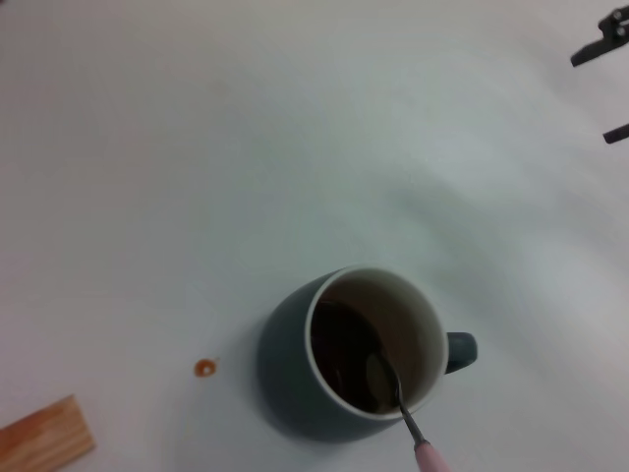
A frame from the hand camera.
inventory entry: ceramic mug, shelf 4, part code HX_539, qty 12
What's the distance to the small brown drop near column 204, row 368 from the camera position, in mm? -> 350 millimetres from the camera.
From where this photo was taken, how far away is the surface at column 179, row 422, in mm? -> Maybe 335 millimetres.
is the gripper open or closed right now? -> i can't tell for sure, since the gripper's fingers aren't clearly in view.
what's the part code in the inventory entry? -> it's HX_539
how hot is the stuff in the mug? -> can't tell from a photo
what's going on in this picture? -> a dark grey-green mug with a white inside holds some dark liquid and a spoon, sitting on a pale surface with a small brown spot beside it and a piece of wood in the corner.
